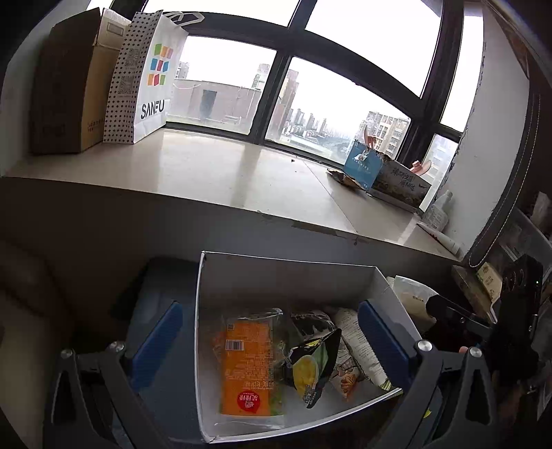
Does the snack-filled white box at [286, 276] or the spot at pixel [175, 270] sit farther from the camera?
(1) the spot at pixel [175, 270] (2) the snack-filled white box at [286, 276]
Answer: 1
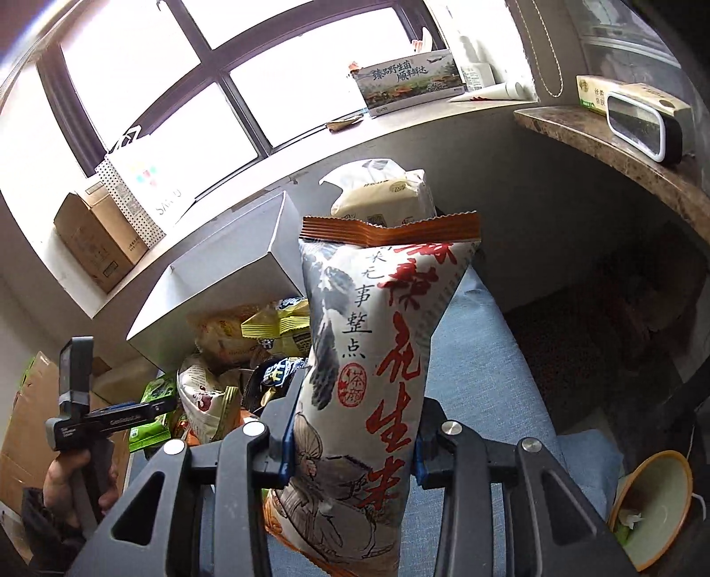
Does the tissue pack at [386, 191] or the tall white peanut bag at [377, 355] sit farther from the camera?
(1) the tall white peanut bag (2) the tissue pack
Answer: 2
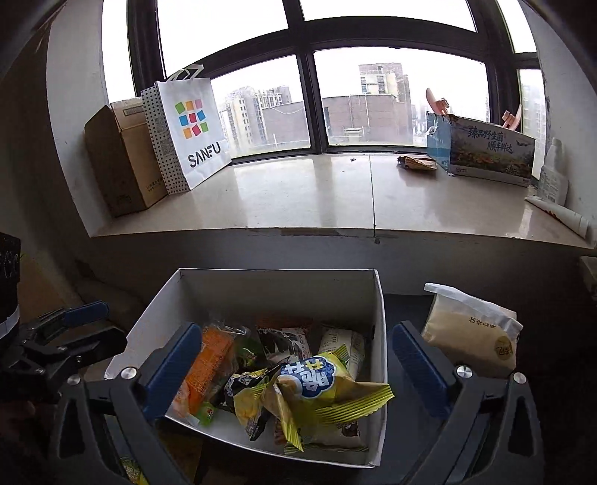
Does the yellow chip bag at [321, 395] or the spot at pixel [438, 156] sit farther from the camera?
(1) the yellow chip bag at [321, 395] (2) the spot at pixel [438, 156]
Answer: 2
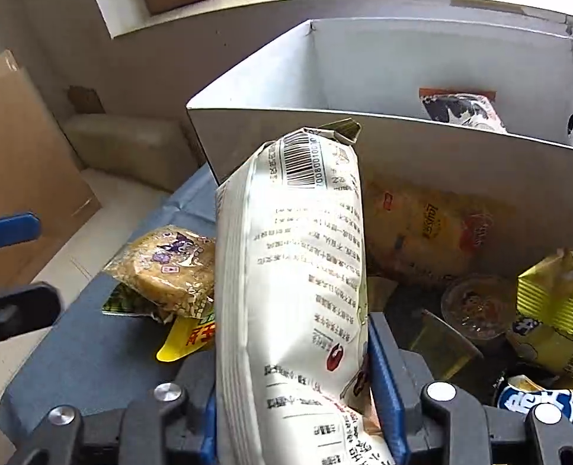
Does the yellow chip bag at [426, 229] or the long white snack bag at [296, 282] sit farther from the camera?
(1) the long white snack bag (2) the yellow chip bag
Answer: 2
